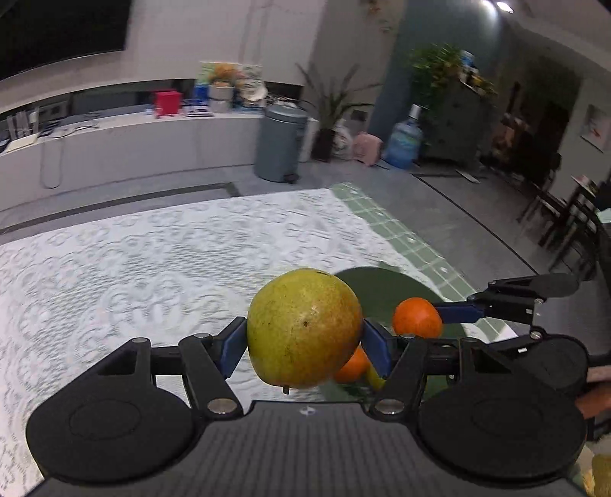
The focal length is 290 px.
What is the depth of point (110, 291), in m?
0.317
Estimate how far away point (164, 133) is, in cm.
124.7
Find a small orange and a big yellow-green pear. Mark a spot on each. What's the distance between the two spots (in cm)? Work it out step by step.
Small orange: at (416, 316), depth ≈ 20.3 cm
Big yellow-green pear: at (304, 323), depth ≈ 12.6 cm
Difference in the image plane ≈ 8.7 cm
Depth difference = 20.3 − 12.6 = 7.7 cm
Total distance = √(difference in the image plane² + depth difference²) = √(8.7² + 7.7²) = 11.6 cm
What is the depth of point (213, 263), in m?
0.408
